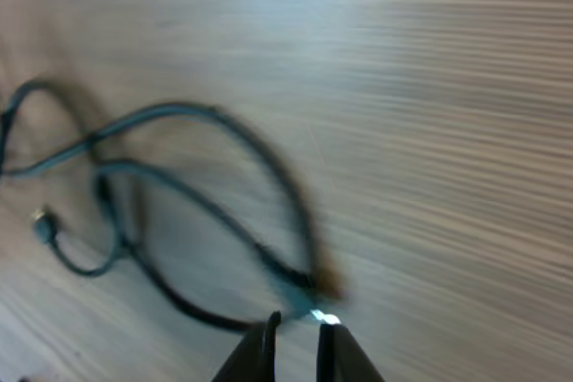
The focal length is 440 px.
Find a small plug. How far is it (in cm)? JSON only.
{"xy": [45, 227], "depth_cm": 34.1}
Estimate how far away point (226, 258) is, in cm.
23.3
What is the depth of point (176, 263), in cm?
26.1
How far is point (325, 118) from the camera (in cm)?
17.1
